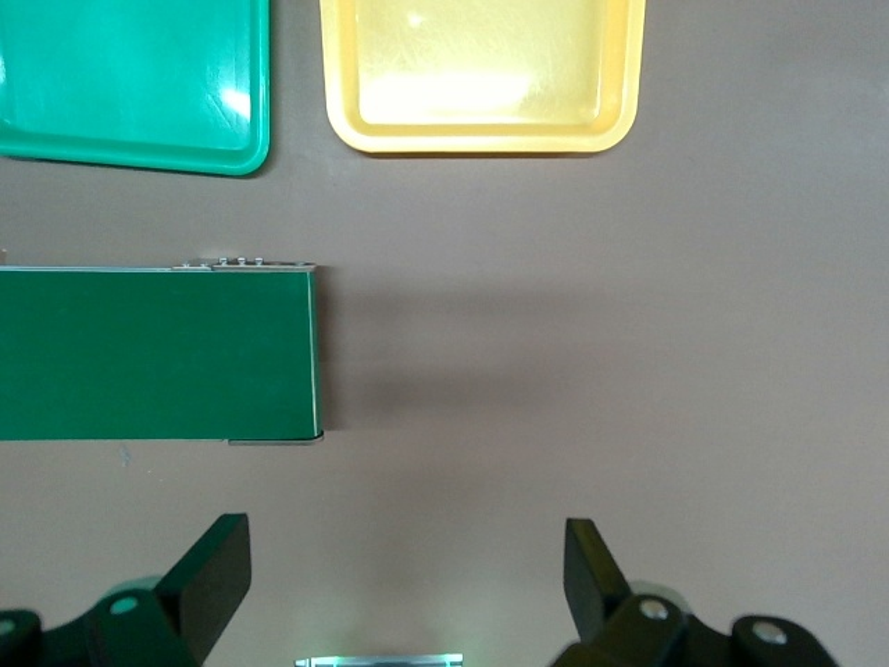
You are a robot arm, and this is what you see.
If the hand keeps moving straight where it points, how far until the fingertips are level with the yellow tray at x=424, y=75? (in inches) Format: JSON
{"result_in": 13.2}
